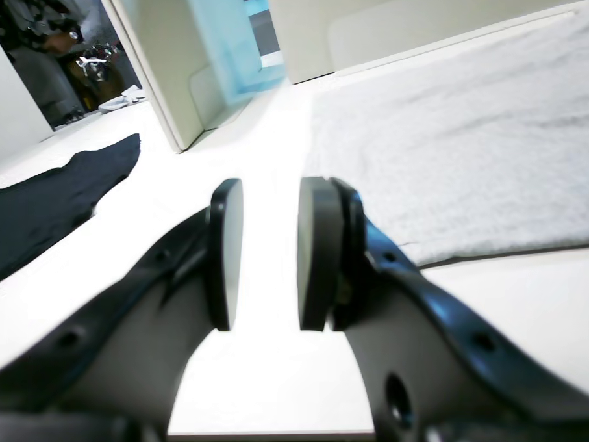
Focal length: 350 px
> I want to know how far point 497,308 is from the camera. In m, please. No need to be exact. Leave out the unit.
0.18
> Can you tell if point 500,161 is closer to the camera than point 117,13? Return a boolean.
True
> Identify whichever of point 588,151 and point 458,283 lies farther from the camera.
point 588,151
